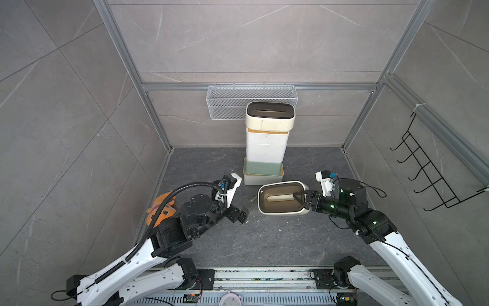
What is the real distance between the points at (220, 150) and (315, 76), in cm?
68.8
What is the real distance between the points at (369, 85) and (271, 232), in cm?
87.6
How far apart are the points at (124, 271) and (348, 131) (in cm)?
127.7
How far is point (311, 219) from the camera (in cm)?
91.9
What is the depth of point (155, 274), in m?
0.58
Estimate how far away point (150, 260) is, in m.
0.41
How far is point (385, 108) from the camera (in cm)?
92.2
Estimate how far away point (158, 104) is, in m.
1.02
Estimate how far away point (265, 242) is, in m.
0.85
